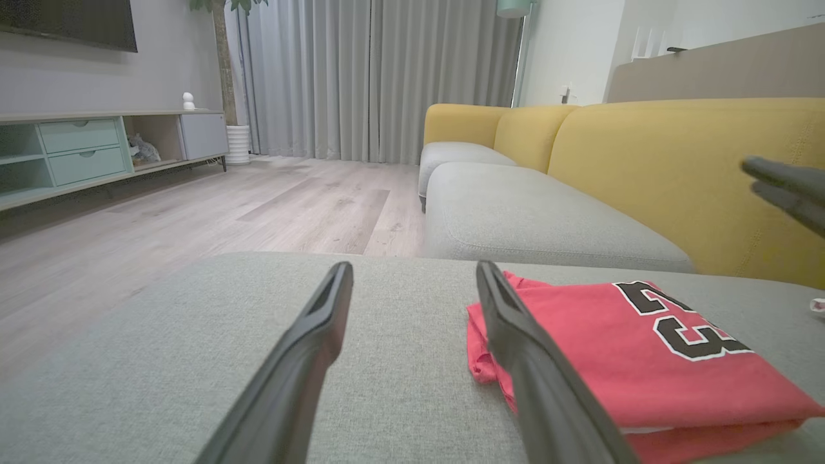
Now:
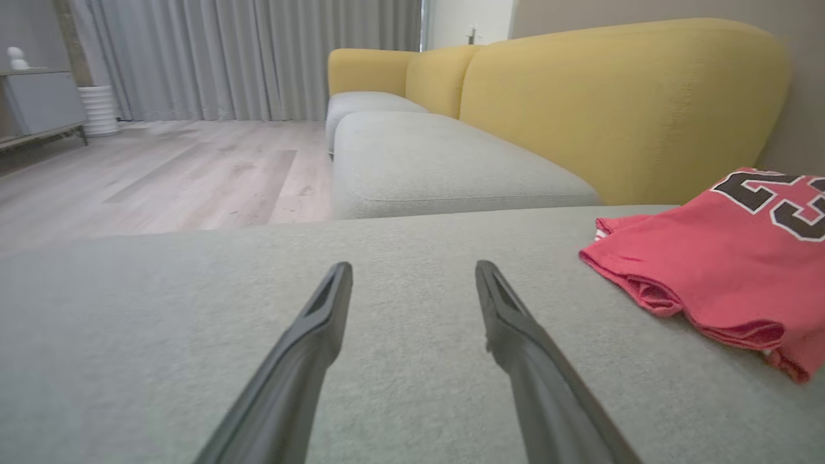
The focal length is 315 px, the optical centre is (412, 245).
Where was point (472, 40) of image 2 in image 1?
[565, 99]
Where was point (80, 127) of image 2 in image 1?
[222, 157]
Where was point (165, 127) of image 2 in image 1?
[284, 161]
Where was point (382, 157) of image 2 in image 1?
[478, 208]
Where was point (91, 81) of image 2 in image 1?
[236, 121]
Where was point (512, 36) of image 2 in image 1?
[607, 99]
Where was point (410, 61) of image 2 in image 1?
[501, 116]
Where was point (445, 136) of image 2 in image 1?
[535, 191]
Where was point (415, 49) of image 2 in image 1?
[507, 104]
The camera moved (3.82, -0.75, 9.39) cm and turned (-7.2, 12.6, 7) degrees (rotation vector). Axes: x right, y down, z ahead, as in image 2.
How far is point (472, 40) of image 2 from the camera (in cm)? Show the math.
Same point in image 1: (565, 99)
Lens distortion: small
With the camera's turn undone = (565, 99) rotated by (7.2, -12.6, -7) degrees = (473, 47)
Disparity in y = 47 − 40 = 7 px, too small to triangulate
Estimated depth ≈ 204.8 cm
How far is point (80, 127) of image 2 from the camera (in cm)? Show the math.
Same point in image 1: (222, 157)
Lens distortion: too large to triangulate
Estimated depth ≈ 209.2 cm
